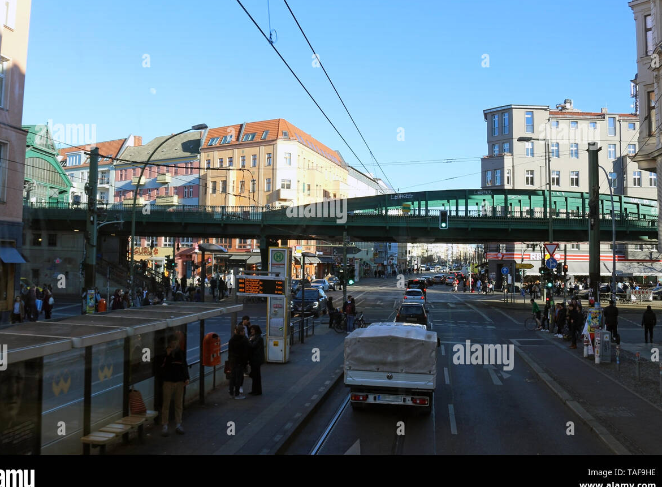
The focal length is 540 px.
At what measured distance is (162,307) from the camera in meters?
11.8

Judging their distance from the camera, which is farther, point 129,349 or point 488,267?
point 488,267

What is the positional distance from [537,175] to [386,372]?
6782cm

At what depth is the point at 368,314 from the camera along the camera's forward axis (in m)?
37.8

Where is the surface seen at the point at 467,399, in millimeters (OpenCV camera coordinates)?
(3289, 3768, 13297)

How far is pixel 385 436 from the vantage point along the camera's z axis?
10.1 m

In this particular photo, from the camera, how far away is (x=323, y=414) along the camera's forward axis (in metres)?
11.8

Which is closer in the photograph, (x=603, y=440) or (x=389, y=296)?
(x=603, y=440)

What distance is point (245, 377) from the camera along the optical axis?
15.1 m

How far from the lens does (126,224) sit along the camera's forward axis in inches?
1931

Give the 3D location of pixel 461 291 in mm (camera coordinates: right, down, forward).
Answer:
(17423, 6324, 73231)

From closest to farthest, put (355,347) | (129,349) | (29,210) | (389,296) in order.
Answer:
(129,349) < (355,347) < (29,210) < (389,296)

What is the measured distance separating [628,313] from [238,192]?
51441 millimetres

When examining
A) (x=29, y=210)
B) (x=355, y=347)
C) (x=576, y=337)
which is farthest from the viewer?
(x=29, y=210)

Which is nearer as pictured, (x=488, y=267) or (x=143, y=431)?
(x=143, y=431)

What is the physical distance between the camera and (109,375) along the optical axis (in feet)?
29.0

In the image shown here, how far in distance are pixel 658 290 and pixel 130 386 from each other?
57364 mm

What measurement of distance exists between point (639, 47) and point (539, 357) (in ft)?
53.2

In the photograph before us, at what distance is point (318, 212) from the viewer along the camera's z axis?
156 ft

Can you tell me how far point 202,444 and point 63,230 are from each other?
48.8 metres

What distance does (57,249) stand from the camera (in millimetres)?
52166

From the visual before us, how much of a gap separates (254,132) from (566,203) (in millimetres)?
46591
